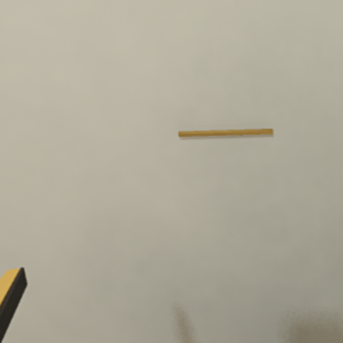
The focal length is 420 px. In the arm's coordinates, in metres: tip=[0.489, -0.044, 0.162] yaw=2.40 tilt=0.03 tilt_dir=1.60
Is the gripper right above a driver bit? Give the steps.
Driver bit: at (226, 133)
Spot straight below the gripper: (202, 104)
Gap right in the picture ~ 0.013 m
Gap up in the picture ~ -0.015 m
Picture right, in the arm's axes = (cos(yaw), sin(yaw)) = (cos(2.40), sin(2.40)) = (-0.737, 0.675)
Picture up, in the arm's axes = (-sin(yaw), cos(yaw)) = (-0.675, -0.737)
Move = gap right * picture right + gap up * picture up = 0.013 * (-0.737, 0.675) + (-0.015) * (-0.675, -0.737) = (0.001, 0.020) m
Target = tip + move = (0.489, -0.044) + (0.001, 0.020) = (0.490, -0.024) m
Distance to move = sqrt(0.001**2 + 0.020**2) = 0.02002 m
Lined up (within 0.02 m)? 0.02002 >= 0.02, so no
